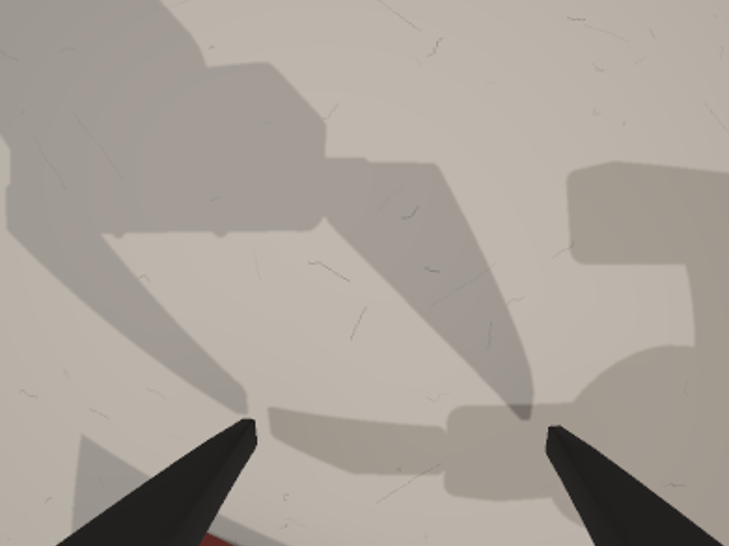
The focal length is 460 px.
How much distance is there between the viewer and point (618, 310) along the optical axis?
0.125 metres

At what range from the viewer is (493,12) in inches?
4.44

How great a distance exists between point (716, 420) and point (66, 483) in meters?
0.261

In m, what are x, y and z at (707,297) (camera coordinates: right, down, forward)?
(0.111, 0.008, 0.122)

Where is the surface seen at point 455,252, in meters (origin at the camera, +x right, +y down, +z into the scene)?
(0.025, -0.006, 0.126)

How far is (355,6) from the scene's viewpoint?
0.116 metres

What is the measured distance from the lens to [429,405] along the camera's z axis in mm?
135

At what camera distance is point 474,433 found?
13.6 centimetres

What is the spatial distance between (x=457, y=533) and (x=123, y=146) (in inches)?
6.71

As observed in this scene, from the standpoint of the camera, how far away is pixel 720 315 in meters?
0.123

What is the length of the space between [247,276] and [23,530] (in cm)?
19.6

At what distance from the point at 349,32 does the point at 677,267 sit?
121mm

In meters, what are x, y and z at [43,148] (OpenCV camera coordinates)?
(-0.112, -0.042, 0.131)

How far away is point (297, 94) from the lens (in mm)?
122

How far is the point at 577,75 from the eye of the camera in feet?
0.374

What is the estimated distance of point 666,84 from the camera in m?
0.111
